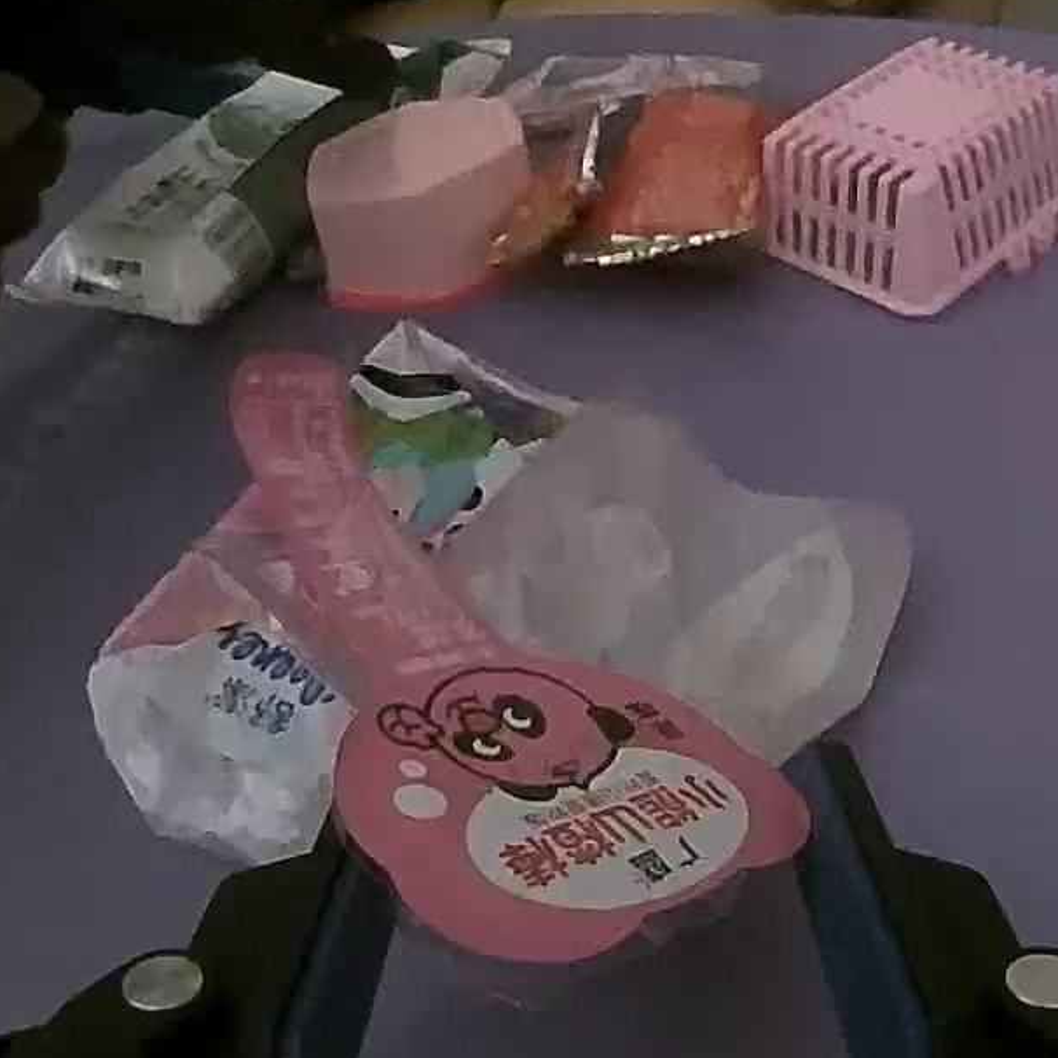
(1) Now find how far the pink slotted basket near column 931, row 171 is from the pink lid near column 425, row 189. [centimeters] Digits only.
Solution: 12
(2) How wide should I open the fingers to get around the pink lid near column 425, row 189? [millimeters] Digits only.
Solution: 57
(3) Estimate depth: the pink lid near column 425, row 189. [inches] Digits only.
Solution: 10
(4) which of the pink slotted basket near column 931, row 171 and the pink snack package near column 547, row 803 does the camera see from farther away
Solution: pink slotted basket
